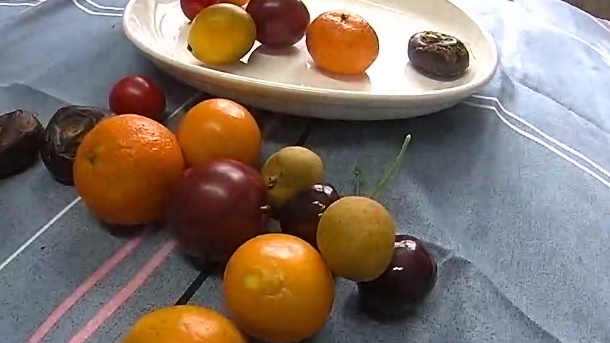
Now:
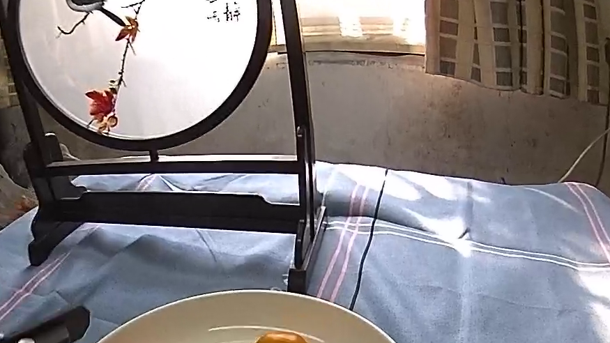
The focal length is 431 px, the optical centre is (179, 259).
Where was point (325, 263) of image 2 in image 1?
out of view
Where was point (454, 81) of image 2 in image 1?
out of view
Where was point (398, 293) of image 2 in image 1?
hidden
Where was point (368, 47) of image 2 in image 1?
out of view
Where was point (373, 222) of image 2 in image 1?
out of view
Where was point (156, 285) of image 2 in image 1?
out of view
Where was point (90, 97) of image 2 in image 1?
out of view
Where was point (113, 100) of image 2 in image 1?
out of view
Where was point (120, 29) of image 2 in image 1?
out of view
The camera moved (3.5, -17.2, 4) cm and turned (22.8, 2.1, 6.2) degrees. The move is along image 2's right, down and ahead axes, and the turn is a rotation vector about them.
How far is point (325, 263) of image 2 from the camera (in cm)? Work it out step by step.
Same point in image 1: out of view, so can't triangulate
Depth ≈ 43.2 cm
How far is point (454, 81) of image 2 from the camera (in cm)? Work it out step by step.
Same point in image 1: out of view, so can't triangulate
Depth ≈ 79.9 cm
